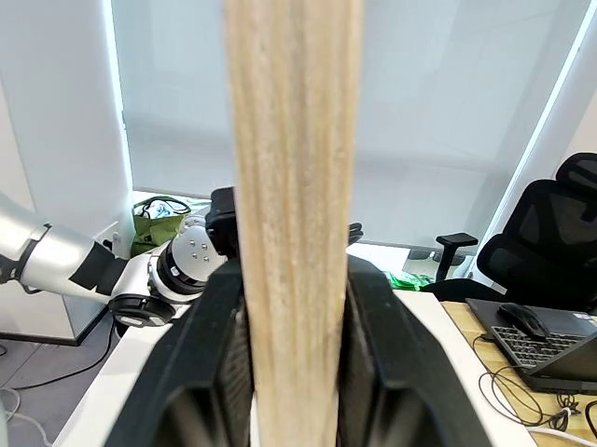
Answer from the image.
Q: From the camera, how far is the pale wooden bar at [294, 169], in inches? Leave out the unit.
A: 2.3
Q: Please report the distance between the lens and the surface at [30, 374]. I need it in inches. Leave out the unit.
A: 44.9
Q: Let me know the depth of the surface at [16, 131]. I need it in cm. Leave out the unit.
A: 91.3
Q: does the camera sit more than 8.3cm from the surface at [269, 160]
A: No
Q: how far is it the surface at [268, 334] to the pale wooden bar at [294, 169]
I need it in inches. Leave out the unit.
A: 1.5
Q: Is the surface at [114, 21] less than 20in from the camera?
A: No
